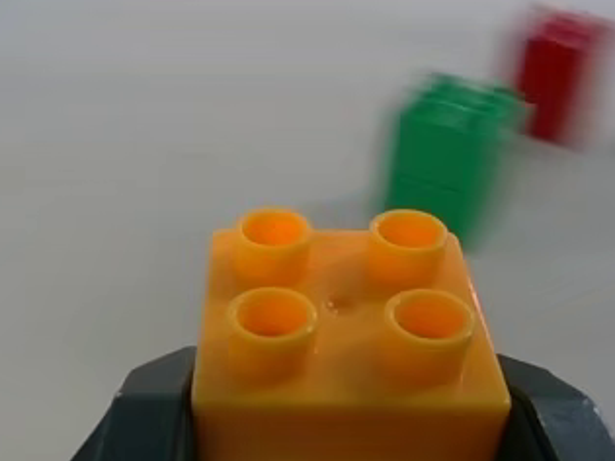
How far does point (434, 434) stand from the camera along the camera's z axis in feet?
0.251

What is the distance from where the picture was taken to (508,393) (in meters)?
0.079

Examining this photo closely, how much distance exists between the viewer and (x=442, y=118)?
0.239 metres

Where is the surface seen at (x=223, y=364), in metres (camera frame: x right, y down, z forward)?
(-0.009, 0.014, 0.079)

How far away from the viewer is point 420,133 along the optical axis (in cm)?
24.0

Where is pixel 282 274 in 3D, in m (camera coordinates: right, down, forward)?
(-0.003, 0.005, 0.089)

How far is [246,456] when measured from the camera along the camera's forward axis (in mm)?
78

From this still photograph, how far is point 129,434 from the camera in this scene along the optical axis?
2.77 inches

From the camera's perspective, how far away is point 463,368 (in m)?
0.079

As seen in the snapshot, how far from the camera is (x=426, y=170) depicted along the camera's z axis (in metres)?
0.243

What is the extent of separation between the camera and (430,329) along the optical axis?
0.269 ft
